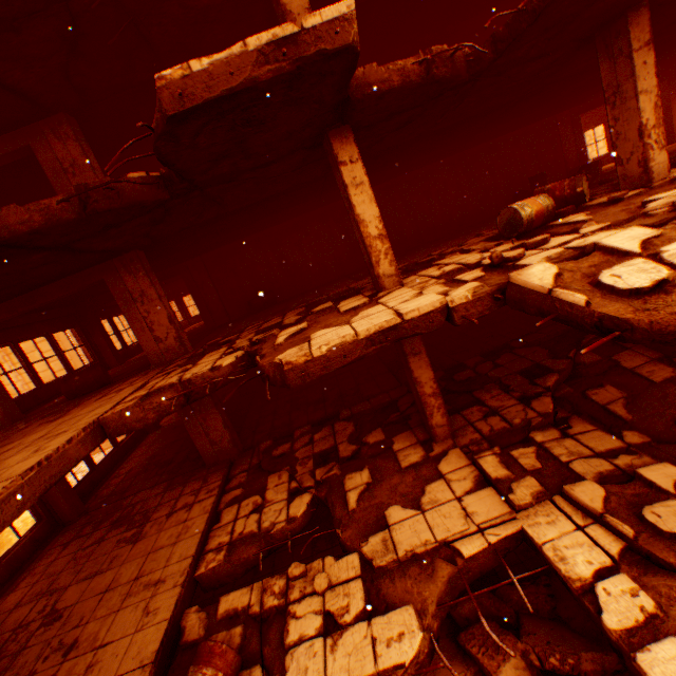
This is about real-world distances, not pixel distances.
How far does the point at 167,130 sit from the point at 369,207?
119 inches

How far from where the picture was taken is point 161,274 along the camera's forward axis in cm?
1264

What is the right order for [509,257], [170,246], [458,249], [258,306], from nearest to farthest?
[509,257]
[458,249]
[170,246]
[258,306]

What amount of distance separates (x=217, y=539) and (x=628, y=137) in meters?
10.3

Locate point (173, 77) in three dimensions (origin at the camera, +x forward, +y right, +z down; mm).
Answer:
(3168, -1539, -2440)

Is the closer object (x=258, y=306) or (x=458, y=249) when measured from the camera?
(x=458, y=249)

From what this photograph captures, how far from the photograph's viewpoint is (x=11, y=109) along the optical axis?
6.45 m

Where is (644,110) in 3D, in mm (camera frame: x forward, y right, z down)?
(5586, 5071, -3762)

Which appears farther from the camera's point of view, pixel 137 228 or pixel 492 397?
pixel 492 397

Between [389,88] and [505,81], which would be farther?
[505,81]

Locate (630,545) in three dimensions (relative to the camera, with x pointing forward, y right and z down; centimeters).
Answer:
(373, 322, 229)

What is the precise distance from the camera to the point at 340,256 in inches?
518

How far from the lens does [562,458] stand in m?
5.18

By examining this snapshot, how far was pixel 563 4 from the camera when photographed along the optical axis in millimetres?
4176

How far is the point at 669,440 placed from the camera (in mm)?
5379

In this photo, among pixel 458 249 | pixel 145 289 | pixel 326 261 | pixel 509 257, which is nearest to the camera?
pixel 509 257

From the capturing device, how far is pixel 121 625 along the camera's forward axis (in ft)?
16.9

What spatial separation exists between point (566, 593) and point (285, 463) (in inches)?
223

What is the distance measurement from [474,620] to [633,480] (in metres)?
3.18

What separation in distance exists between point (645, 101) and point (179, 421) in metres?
16.0

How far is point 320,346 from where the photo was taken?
3.86m

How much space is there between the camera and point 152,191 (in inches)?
196

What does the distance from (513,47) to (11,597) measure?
13.4 m
